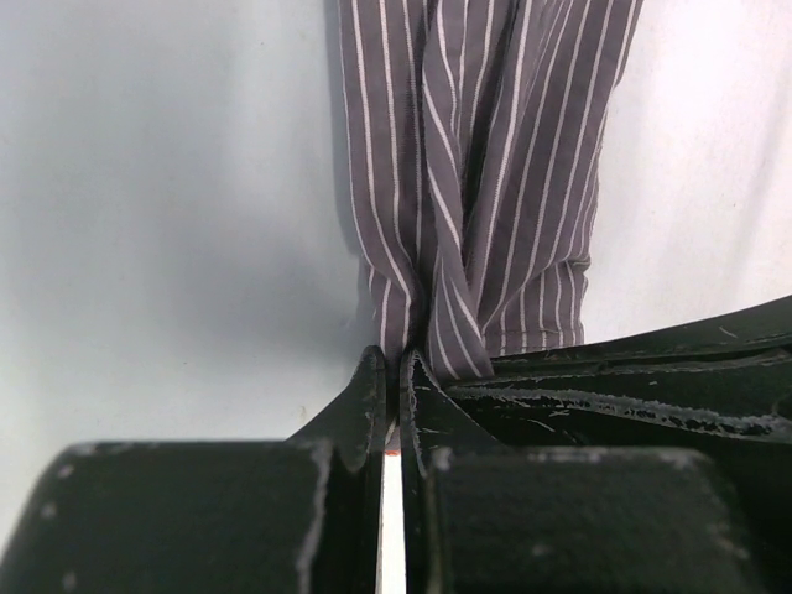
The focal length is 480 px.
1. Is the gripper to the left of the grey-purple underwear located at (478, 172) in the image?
yep
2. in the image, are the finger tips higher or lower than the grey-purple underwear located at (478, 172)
lower
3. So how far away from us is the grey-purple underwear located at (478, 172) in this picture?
13.8 centimetres
